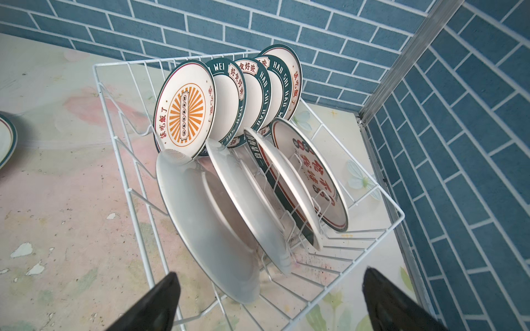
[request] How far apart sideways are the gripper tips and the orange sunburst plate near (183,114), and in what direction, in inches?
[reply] Left 6.2 inches
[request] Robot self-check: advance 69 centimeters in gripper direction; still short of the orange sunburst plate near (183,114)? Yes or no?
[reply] No
